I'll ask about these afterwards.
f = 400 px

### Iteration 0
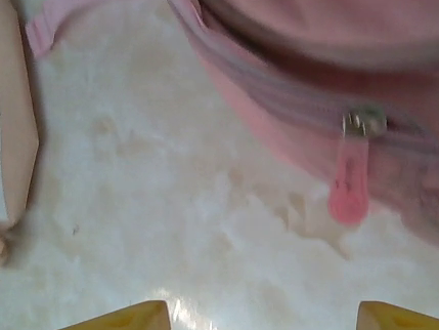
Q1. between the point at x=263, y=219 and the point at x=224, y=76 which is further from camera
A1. the point at x=263, y=219


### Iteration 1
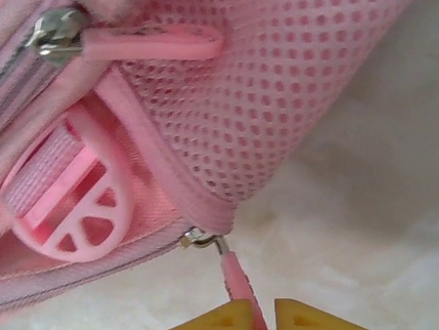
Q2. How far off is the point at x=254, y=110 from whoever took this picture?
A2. 8.7 centimetres


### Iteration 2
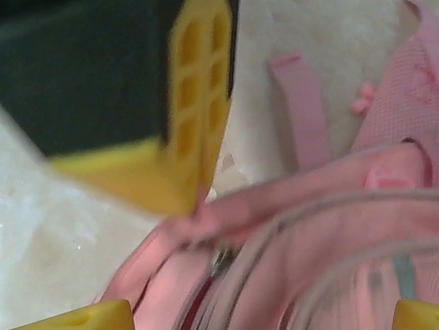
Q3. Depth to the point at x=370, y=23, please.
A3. 33.9 centimetres

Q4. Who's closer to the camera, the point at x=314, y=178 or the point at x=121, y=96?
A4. the point at x=121, y=96

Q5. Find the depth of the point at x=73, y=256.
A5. 24.0 centimetres

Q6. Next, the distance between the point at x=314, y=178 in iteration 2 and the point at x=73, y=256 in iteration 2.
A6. 14.6 centimetres

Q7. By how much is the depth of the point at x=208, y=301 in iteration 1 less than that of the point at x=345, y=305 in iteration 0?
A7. 5.6 centimetres

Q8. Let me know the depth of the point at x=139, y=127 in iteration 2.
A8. 9.1 centimetres

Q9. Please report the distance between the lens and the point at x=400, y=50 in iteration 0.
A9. 14.2 centimetres

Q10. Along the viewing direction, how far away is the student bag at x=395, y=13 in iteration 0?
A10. 14.0 centimetres

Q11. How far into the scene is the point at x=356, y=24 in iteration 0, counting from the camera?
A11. 14.4 centimetres

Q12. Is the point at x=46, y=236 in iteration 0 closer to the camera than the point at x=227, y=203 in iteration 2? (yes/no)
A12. no

